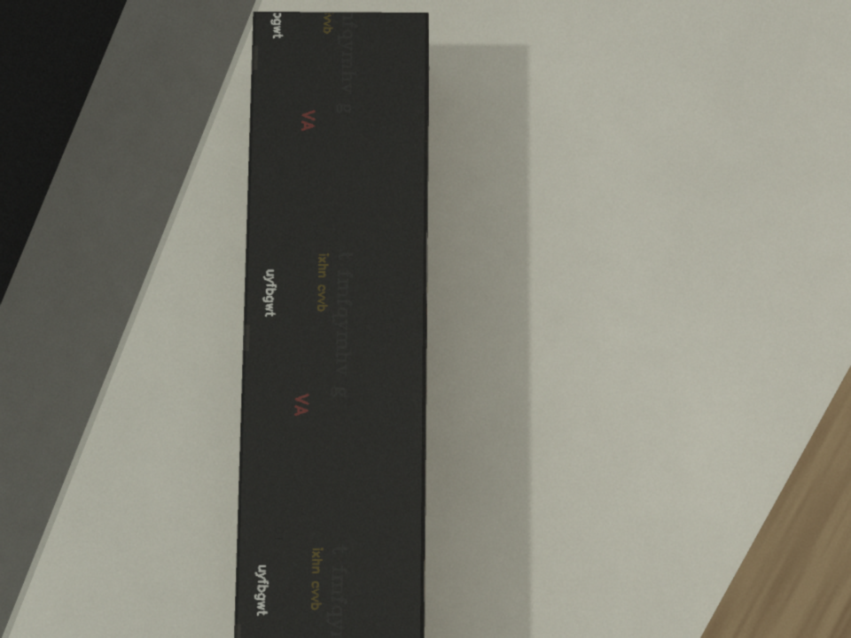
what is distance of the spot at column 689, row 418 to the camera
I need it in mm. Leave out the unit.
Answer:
542
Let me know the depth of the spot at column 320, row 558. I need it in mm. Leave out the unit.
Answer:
495
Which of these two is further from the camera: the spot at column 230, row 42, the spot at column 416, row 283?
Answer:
spot at column 230, row 42
